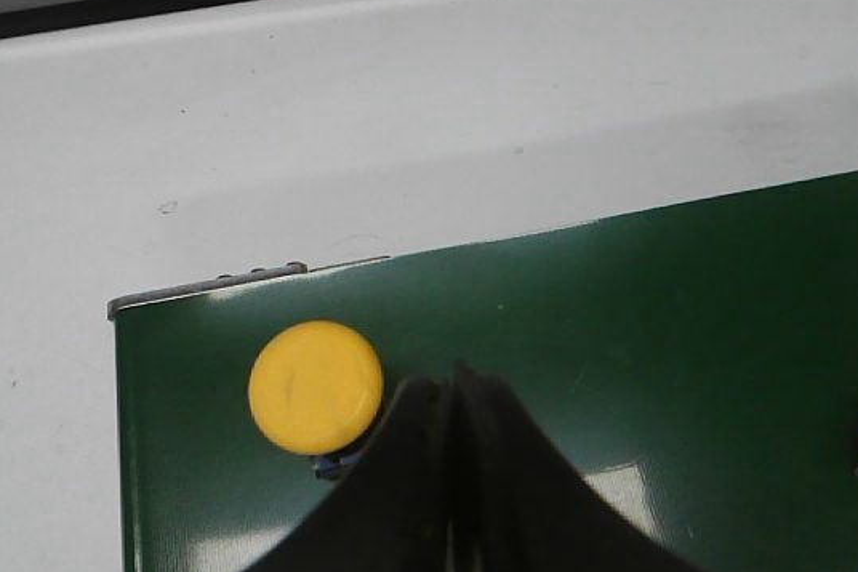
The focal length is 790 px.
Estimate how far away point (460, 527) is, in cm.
10.9
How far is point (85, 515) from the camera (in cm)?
35.0
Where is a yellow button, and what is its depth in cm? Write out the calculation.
Pixel: (316, 375)
Edge pixels: (294, 451), (337, 322)
Apparent size = sqrt((337 - 294)^2 + (451 - 322)^2) = 136 px
True size: about 4.4 cm
Distance from the camera = focal length * true size / apparent size = 790 * 4.4 / 136 = 25.6 cm
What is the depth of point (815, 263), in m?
0.308
